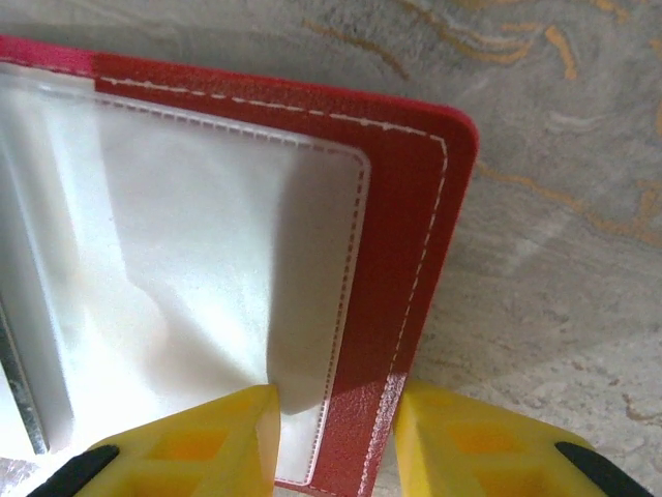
For a student exercise: find the displacement, in the gripper frame, from the fingertips to the red bifold card holder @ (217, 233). In centimetres, please. Reply in plain English.
Answer: To get to the red bifold card holder: 2.1cm left, 4.4cm up and 0.4cm back.
